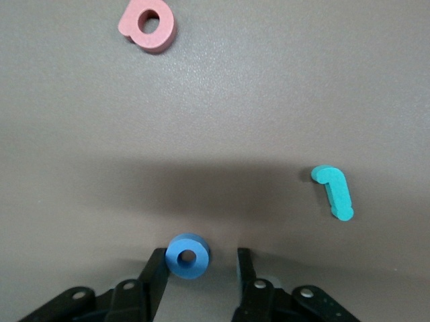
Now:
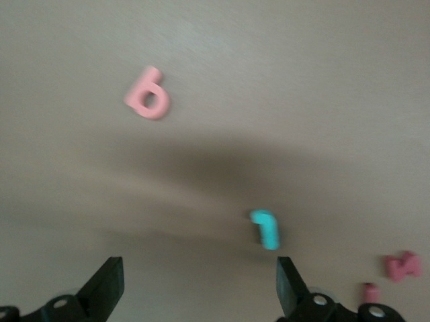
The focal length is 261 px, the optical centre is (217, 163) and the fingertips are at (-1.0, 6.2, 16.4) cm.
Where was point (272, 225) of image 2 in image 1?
[341, 183]
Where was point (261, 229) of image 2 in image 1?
[329, 192]
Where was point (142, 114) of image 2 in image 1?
[141, 44]
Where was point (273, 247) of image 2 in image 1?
[347, 217]
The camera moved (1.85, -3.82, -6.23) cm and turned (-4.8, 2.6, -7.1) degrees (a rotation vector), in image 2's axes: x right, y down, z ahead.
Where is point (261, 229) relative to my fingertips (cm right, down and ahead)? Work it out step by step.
In image 1: (329, 192)
Lens distortion: small
With the camera's turn undone = (329, 192) rotated by (4.8, -2.6, 7.1) degrees = (311, 182)
Shift in x = 311 - 261 = 50 px
Pixels from centre = 311 - 217 = 94 px
Depth = (focal length × move right - pixels from centre × move ahead) / shift = (261 × 1.85 - 94 × (-6.23)) / 50 = (482.85 - (-585.62)) / 50 = 1068.47 / 50 = 21.4 cm
Right of the camera = (x - centre x) × depth / focal length = (261 - 217) × 21.4 / 261 = 3.6 cm
Down from the camera = (y - centre y) × depth / focal length = (229 - 163) × 21.4 / 261 = 5.4 cm
From the fingertips = (right, down, depth) - fingertips = (3.6, 5.4, 21.4) - (-1.0, 6.2, 16.4) = (4.6, -0.8, 5.0) cm
Between the fingers? no
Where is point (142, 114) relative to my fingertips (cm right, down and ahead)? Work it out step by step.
In image 1: (141, 44)
Lens distortion: small
With the camera's turn undone = (141, 44) rotated by (4.8, -2.6, 7.1) degrees = (142, 5)
Shift in y = 5 - 114 = -109 px
Pixels from centre = 5 - 163 = -158 px
Depth = (focal length × move down - pixels from centre × move ahead) / shift = (261 × (-3.82) - (-158) × (-6.23)) / (-109) = (-997.02 - 984.34) / (-109) = -1981.36 / (-109) = 18.2 cm
Right of the camera = (x - centre x) × depth / focal length = (142 - 217) × 18.2 / 261 = -5.2 cm
Down from the camera = (y - centre y) × depth / focal length = (114 - 163) × 18.2 / 261 = -3.4 cm
From the fingertips = (right, down, depth) - fingertips = (-5.2, -3.4, 18.2) - (-1.0, 6.2, 16.4) = (-4.2, -9.6, 1.8) cm
Between the fingers? no
